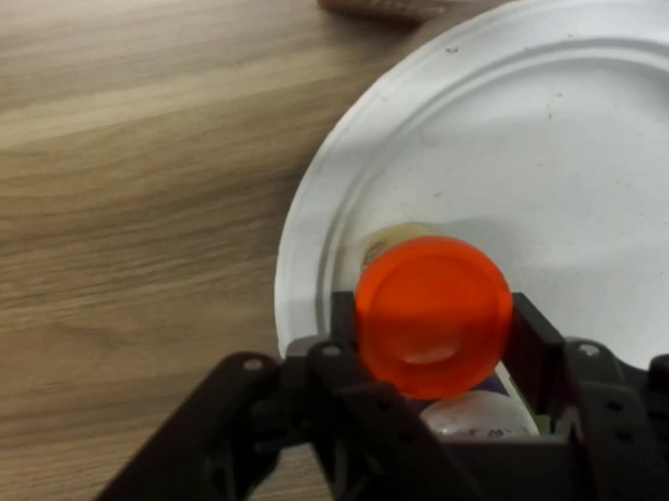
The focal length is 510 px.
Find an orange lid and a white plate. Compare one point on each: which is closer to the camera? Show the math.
Orange lid: pixel (434, 303), depth ≈ 15.7 cm
White plate: pixel (567, 134), depth ≈ 19.5 cm
Depths: 15.7 < 19.5
Answer: orange lid
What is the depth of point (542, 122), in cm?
19.2
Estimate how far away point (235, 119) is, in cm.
19.3
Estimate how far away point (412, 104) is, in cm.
17.1
